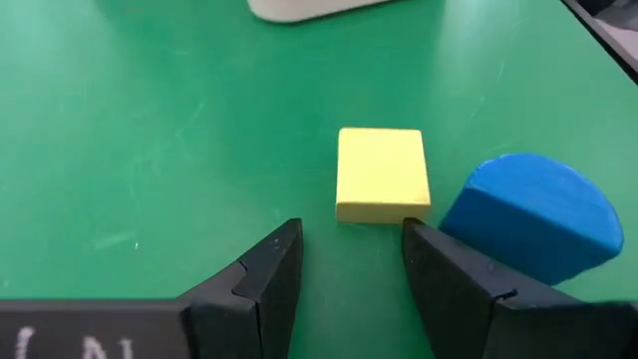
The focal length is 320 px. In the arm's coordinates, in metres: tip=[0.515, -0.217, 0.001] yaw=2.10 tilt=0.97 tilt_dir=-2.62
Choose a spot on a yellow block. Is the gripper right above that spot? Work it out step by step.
Yellow block: pixel (382, 172)
Spot straight below the gripper: (351, 238)
Offset right in the picture: about 0.008 m
Offset up in the picture: about 0.012 m
Picture right, in the arm's axes = (cos(yaw), sin(yaw)) = (cos(2.10), sin(2.10)) = (-0.505, 0.863)
Picture up, in the arm's axes = (-sin(yaw), cos(yaw)) = (-0.863, -0.505)
Move = offset right * picture right + offset up * picture up = 0.008 * (-0.505, 0.863) + 0.012 * (-0.863, -0.505) = (-0.014, 0.001) m
New position = tip + move = (0.515, -0.217) + (-0.014, 0.001) = (0.501, -0.216) m
Distance to move = sqrt((-0.014)^2 + 0.001^2) = 0.014 m
Lined up (within 0.02 m)? 0.014 < 0.02, so yes
